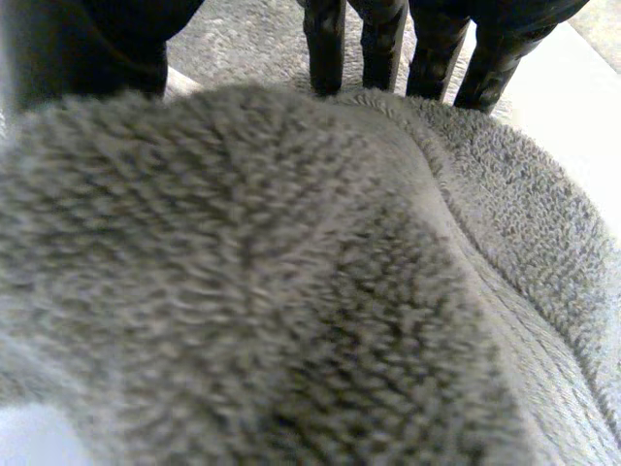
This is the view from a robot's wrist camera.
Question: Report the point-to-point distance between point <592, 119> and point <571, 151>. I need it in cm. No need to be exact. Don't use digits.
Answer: Nine centimetres

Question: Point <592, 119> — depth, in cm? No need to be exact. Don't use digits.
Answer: Forty-two centimetres

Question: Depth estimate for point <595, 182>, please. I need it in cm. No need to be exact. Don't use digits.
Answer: Thirty-seven centimetres

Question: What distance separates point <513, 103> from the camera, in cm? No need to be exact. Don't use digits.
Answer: Thirty-eight centimetres

